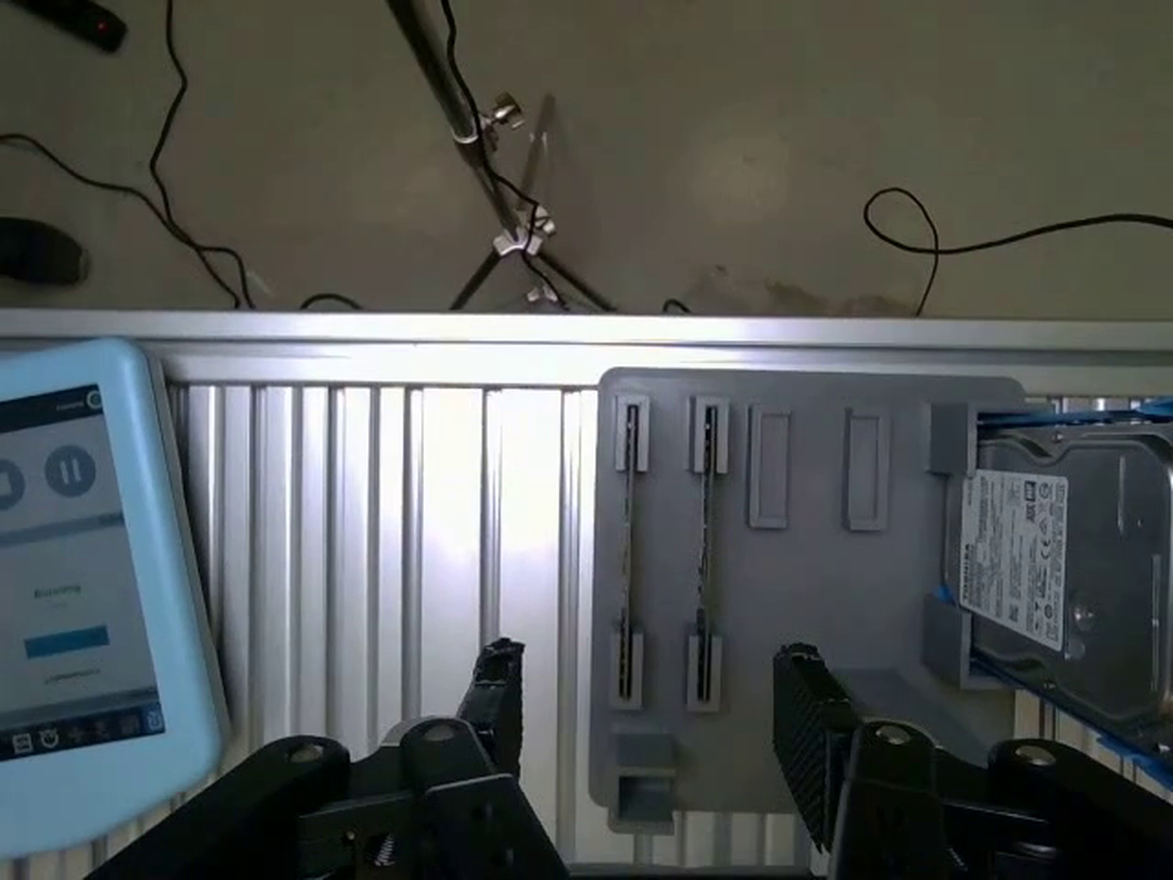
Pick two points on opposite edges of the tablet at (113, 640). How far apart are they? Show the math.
Actual span: about 22.3 cm
Opposite edges: (113, 340), (113, 827)
Span in pixels = 827 - 340 = 487 px
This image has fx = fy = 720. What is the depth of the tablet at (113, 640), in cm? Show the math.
Depth = focal length * actual span / span in pixels = 720 * 22.3 / 487 = 33.0 cm
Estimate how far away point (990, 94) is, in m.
1.205
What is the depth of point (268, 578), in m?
0.364
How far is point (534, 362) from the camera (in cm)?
36.2
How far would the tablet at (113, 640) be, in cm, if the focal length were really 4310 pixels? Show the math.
Depth = focal length * actual span / span in pixels = 4310 * 22.3 / 487 = 197.4 cm
